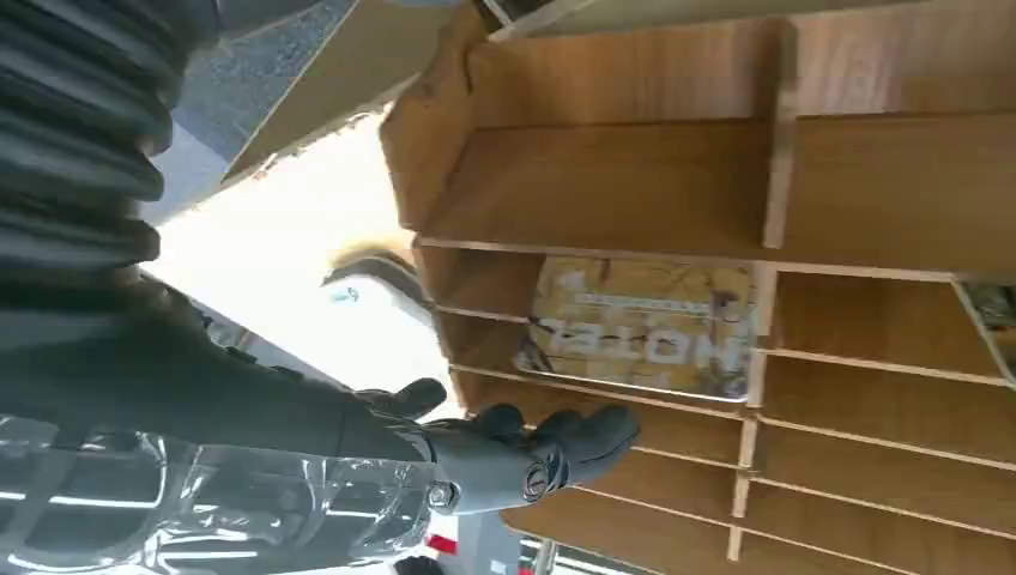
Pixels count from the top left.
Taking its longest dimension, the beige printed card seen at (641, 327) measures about fifty-three millimetres.
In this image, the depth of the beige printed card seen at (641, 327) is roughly one hundred twenty-four millimetres.
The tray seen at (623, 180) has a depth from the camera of one hundred fifty-two millimetres.
